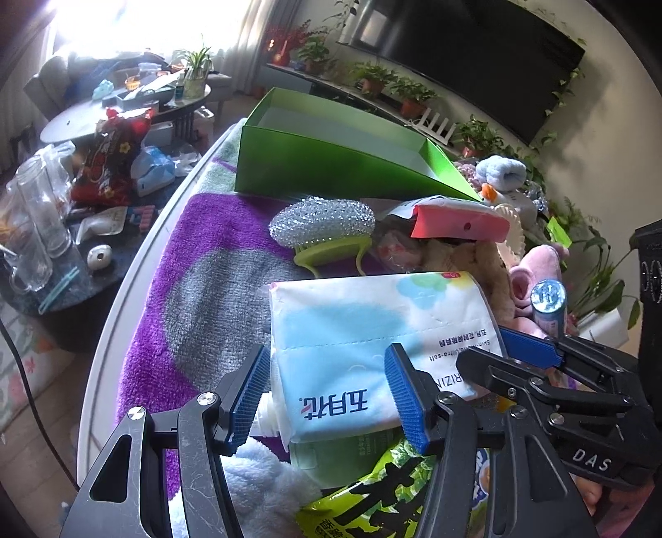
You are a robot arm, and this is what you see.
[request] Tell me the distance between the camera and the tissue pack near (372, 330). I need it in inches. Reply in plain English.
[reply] The camera is 5.0 inches from the tissue pack near (372, 330).
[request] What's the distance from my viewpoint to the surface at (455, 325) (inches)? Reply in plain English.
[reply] Roughly 5.3 inches from the viewpoint.
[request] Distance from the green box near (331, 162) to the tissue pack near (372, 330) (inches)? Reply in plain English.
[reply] Around 6.1 inches, point to point.
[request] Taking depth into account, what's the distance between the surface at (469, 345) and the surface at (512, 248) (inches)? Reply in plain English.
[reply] Looks like 8.1 inches.
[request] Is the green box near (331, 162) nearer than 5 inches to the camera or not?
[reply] no
